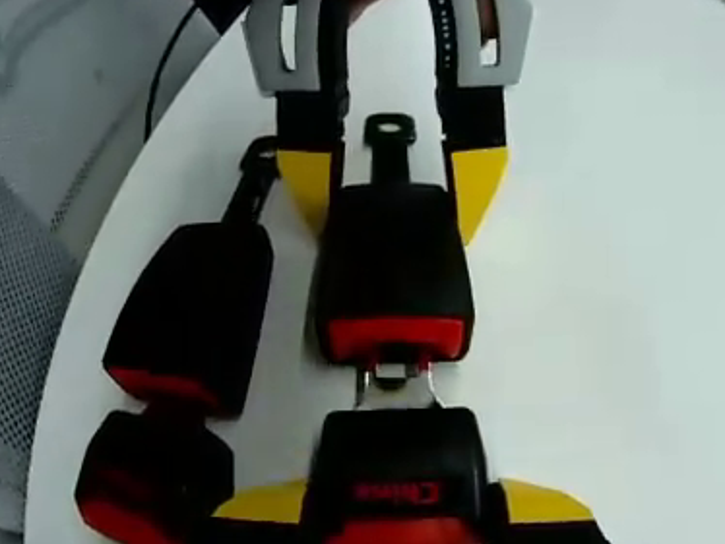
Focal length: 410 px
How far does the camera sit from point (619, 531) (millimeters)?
~105 mm

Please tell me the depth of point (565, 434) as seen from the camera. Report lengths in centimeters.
~13 cm

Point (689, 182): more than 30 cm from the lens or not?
No

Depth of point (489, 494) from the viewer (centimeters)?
~10 cm

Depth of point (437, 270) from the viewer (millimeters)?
~139 mm

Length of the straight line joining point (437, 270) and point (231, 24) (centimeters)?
~40 cm

